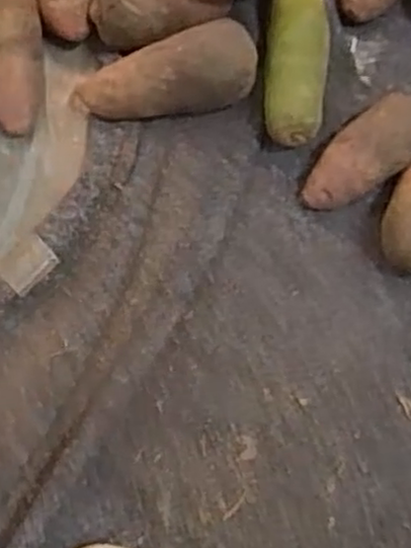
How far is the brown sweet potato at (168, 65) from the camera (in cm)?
68.9
